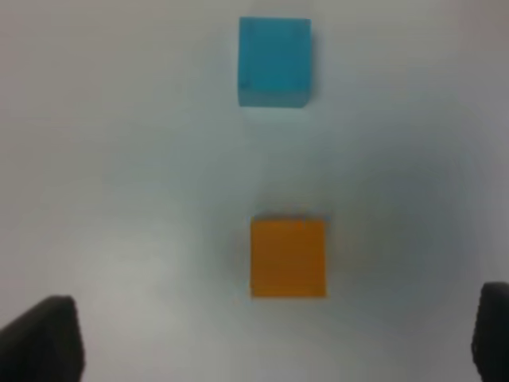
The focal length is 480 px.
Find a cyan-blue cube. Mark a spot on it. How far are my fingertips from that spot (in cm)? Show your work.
Where the fingertips would meet: pixel (266, 312), depth ≈ 12.0 cm
Cyan-blue cube: pixel (274, 60), depth ≈ 25.6 cm
Ahead = object depth - fingertip depth = 25.6 - 12.0 = 13.6 cm
Right of the fingertips ≈ 0.7 cm
Down from the fingertips ≈ -9.9 cm
Total distance = √(ahead² + right² + down²) = √(13.6² + 0.7² + (-9.9)²) = 16.8 cm
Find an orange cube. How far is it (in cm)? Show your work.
Location: (288, 256)
Edges: (250, 256), (325, 256)
Span in pixels = 325 - 250 = 75 px
True span ≈ 3.9 cm
Depth = focal length · true span / span in pixels = 480 · 3.9 / 75 = 25.0 cm
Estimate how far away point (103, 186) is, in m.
0.286
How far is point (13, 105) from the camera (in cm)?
28.8
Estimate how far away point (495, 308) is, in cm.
10.9
